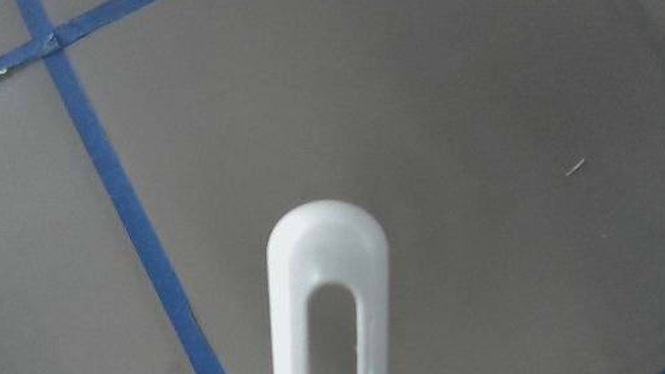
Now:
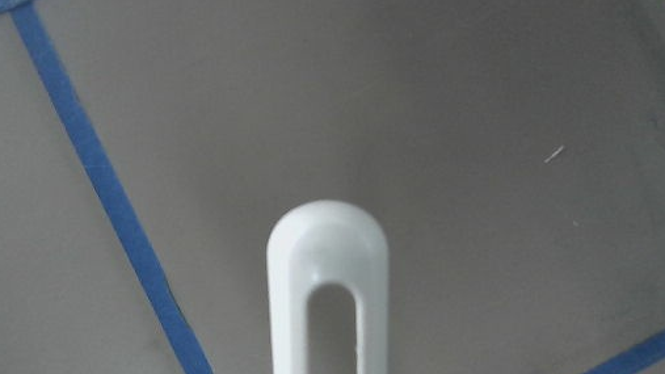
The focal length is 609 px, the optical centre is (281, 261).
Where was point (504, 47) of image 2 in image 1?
[516, 67]
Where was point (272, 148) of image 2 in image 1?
[290, 173]
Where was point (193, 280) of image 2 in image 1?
[215, 303]
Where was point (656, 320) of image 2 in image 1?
out of view
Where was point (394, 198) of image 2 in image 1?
[414, 216]
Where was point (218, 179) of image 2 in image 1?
[238, 203]
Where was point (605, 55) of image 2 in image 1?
[620, 69]
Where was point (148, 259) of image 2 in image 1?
[171, 283]
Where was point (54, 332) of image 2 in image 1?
[79, 358]
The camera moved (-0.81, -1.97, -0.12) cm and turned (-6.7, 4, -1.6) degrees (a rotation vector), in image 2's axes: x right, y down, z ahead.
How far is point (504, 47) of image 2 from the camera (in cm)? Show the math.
Same point in image 1: (516, 67)
Lens distortion: small
Corrected for the turn = (516, 67) rotated by (6.7, -4, 1.6) degrees = (484, -2)
Disparity in y = -2 - 47 = -49 px
Pixels from centre = -2 - 261 = -263 px
Depth = (focal length × move down - pixels from centre × move ahead) / disparity = (609 × (-1.97) - (-263) × (-0.12)) / (-49) = (-1199.73 - 31.56) / (-49) = -1231.29 / (-49) = 25.1 cm
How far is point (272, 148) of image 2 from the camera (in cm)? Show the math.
Same point in image 1: (290, 173)
Lens distortion: small
Corrected for the turn = (290, 173) rotated by (6.7, -4, 1.6) degrees = (251, 98)
Disparity in y = 98 - 148 = -50 px
Pixels from centre = 98 - 261 = -163 px
Depth = (focal length × move down - pixels from centre × move ahead) / disparity = (609 × (-1.97) - (-163) × (-0.12)) / (-50) = (-1199.73 - 19.56) / (-50) = -1219.29 / (-50) = 24.4 cm
